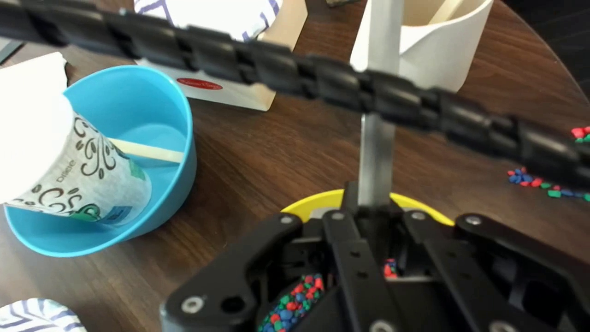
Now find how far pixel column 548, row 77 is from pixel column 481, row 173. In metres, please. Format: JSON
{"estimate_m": 0.110}
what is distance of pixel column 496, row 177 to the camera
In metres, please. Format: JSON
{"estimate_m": 0.271}
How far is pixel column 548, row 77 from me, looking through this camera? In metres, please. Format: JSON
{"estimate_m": 0.295}
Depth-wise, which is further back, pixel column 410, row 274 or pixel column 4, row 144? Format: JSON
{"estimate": "pixel column 4, row 144"}
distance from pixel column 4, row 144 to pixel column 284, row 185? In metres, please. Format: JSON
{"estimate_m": 0.210}
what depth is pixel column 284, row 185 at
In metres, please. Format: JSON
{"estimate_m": 0.315}
